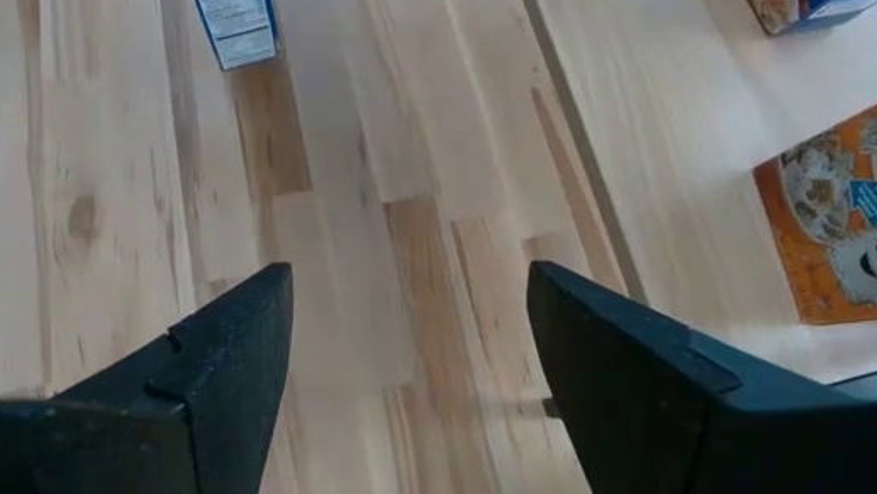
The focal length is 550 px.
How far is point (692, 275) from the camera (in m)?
0.232
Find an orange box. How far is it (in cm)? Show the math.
Position in the image: (826, 185)
Edges: (826, 131), (826, 323)
Size in pixels = 323 − 131 = 192 px
Physical size ≈ 7.6 cm
Depth = focal length × physical size ÷ size in pixels = 550 × 7.6 ÷ 192 = 21.8 cm
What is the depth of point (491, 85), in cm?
42.6
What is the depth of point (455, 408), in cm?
34.5
